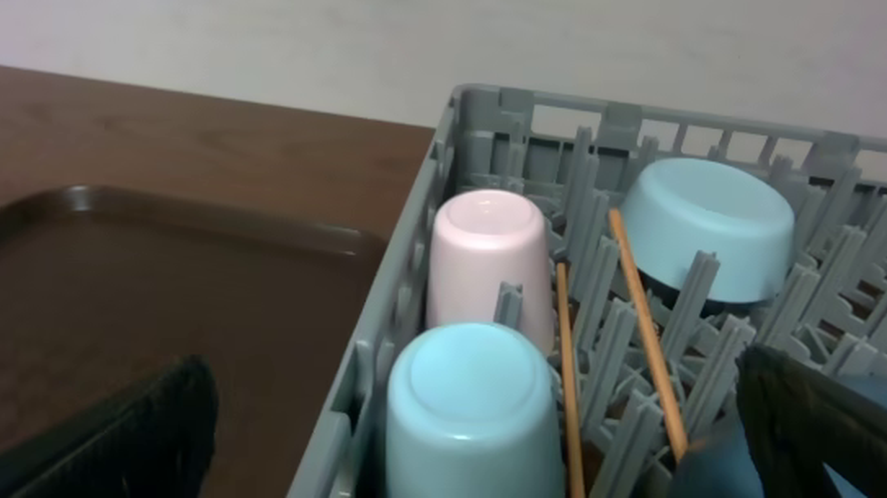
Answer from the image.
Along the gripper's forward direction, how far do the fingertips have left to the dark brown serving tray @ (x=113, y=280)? 22.1 cm
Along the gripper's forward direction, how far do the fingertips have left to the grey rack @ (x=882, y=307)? 17.6 cm
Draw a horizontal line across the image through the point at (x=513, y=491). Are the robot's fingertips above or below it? above
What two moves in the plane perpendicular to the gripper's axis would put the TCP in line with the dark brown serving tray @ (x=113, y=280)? 23.4 cm left, then 12.0 cm down
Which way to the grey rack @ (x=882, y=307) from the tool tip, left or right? right
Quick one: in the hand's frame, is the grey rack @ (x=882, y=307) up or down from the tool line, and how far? 10.8 cm down
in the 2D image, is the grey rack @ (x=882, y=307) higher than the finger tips yes
